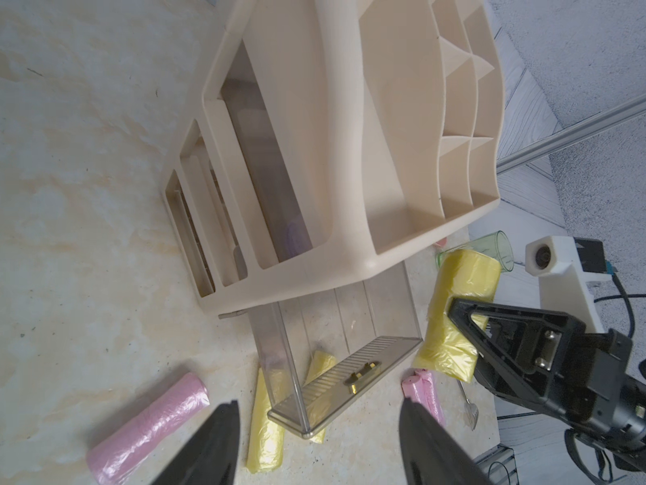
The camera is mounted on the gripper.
- For this image, is point x=266, y=289 less than 12 inches away from the camera? Write 1 for yes and 0 for no.
- 1
- Using depth, how far is point x=172, y=165 from point x=166, y=392?
- ~8 inches
- From point x=561, y=189, how far is point x=472, y=424?
- ~23 inches
- In the actual world, point x=176, y=363 is how far from point x=266, y=289?
- ~7 inches
- Tell me how far into the scene point x=166, y=392 sits, measured from the camera.
- ~10 inches
- Depth estimate for point x=510, y=178, please.
- ~32 inches
